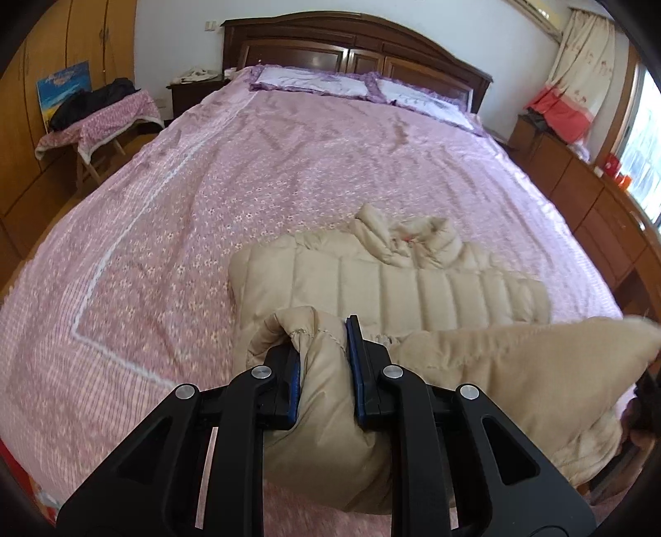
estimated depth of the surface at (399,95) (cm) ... 121
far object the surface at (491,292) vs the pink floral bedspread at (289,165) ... pink floral bedspread at (289,165)
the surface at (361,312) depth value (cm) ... 24
